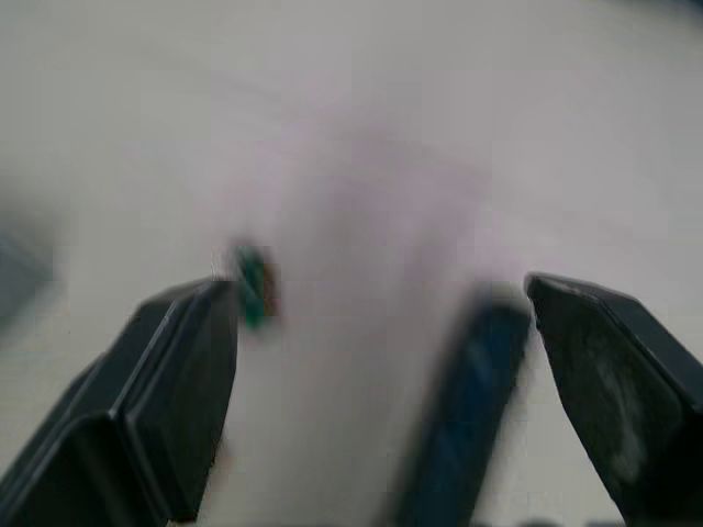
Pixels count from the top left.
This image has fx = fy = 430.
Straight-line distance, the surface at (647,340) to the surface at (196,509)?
74 mm.

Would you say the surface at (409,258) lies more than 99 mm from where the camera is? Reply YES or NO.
YES.

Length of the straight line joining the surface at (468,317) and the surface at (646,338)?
158 mm.

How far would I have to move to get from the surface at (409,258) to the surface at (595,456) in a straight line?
164 mm.

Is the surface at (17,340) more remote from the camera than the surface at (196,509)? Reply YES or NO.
YES.

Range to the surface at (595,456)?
73 mm.

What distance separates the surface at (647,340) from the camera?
63 mm.

